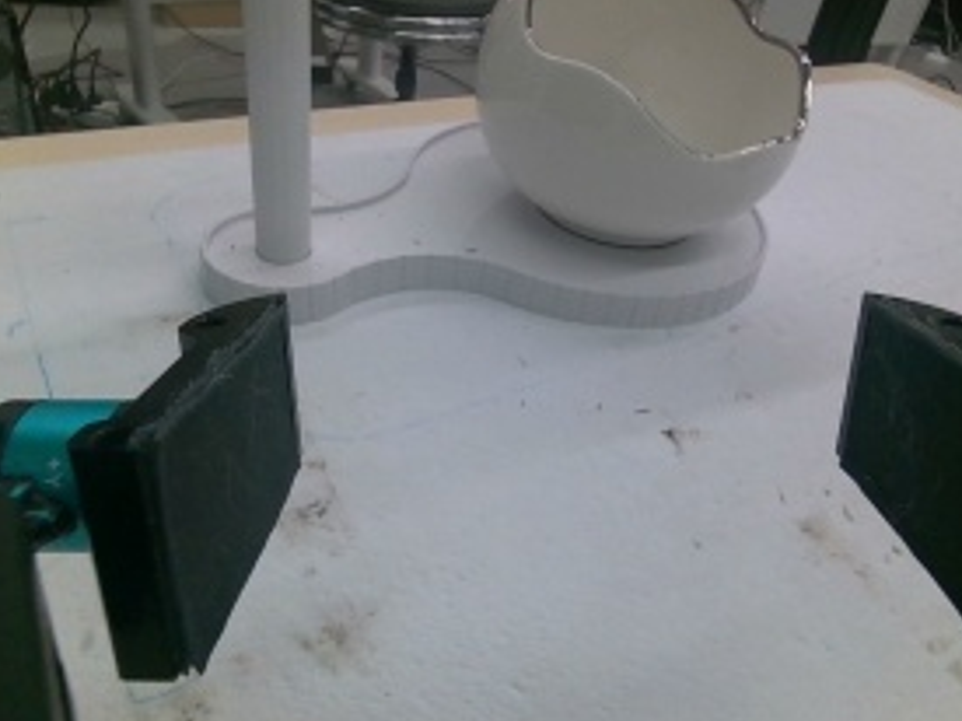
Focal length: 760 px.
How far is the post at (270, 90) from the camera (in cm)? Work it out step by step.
True size ≈ 2.0 cm
Endpoints: (246, 90), (309, 90)
Size in the image = 309 - 246 = 63 px
Depth = focal length · true size / size in the image = 760 · 2.0 / 63 = 24.1 cm
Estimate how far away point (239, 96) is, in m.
2.018
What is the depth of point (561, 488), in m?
0.227
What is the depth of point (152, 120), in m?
1.667
